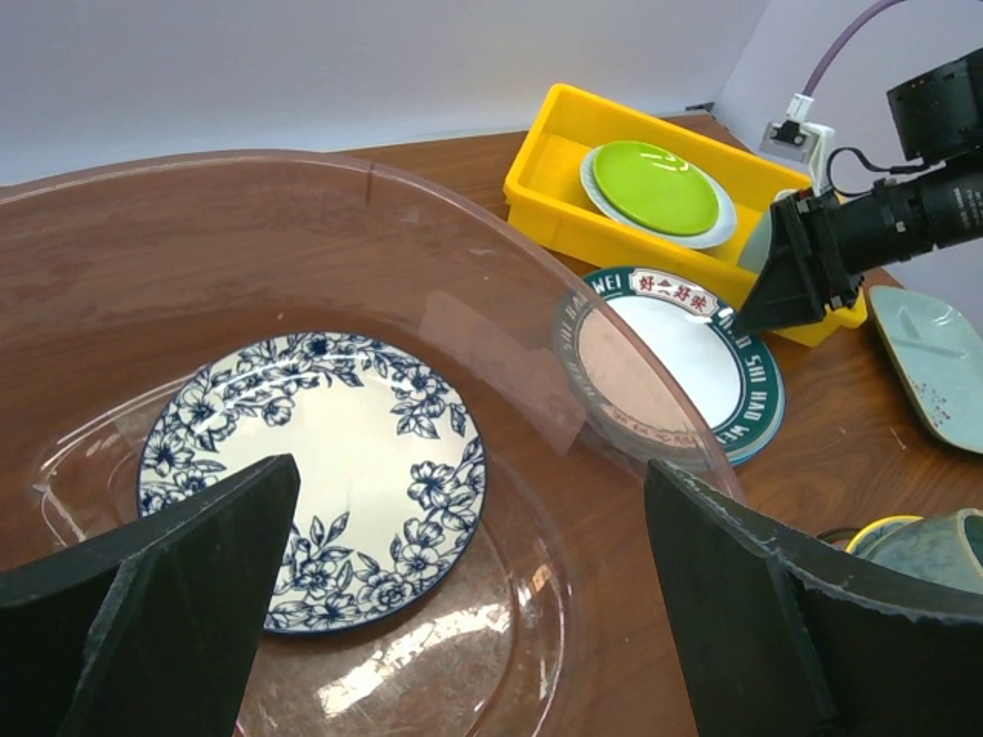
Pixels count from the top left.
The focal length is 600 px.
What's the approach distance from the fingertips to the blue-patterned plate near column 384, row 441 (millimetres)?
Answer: 167 mm
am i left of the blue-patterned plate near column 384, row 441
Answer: No
